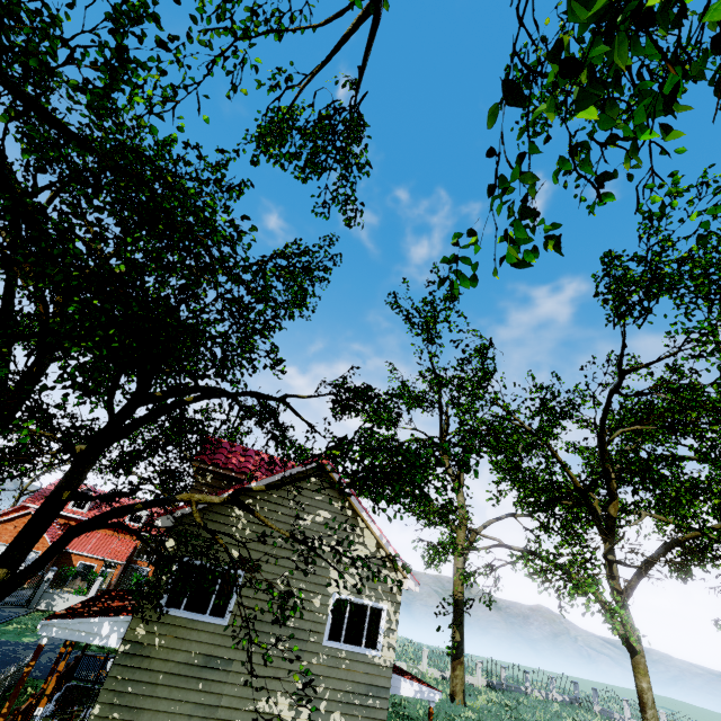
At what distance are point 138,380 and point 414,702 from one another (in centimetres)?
2815

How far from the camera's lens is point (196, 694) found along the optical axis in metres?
9.69

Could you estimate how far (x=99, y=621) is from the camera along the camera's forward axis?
9602mm

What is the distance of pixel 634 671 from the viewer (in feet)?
52.9

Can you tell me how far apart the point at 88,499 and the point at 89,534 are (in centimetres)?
4282

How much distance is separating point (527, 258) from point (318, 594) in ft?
38.4

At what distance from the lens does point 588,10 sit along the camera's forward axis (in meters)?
2.50

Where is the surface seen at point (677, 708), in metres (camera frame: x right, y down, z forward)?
(55.94, 61.31, 63.59)

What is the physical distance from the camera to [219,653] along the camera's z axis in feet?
33.5

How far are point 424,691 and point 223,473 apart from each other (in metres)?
11.0

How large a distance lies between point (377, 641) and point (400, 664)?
1130 inches

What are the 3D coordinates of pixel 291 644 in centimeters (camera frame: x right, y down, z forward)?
(-210, 861, 1091)

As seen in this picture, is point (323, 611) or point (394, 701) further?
point (394, 701)

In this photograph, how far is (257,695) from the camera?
399 inches

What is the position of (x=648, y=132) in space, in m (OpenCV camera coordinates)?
(2.59, -2.05, 3.24)

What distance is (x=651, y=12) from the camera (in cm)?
333

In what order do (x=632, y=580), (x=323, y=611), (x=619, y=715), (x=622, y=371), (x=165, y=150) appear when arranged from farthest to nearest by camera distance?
(x=619, y=715)
(x=632, y=580)
(x=622, y=371)
(x=165, y=150)
(x=323, y=611)

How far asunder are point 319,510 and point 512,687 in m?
39.4

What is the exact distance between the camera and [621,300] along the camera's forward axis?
535 inches

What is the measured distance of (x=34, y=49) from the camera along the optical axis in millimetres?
6484

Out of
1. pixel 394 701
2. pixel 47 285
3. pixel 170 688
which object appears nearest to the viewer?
pixel 47 285

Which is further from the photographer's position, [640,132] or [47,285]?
[47,285]

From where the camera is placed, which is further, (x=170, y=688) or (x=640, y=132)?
(x=170, y=688)
